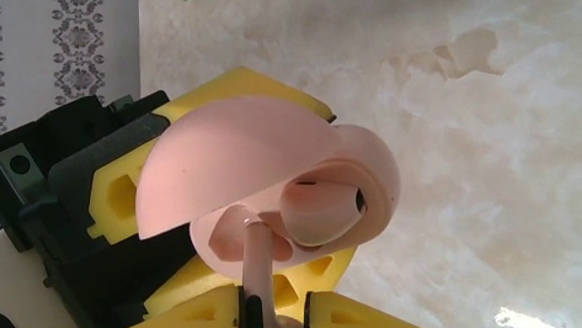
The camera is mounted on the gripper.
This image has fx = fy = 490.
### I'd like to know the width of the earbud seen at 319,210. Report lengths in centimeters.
1.6

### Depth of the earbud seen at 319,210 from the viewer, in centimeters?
9.2

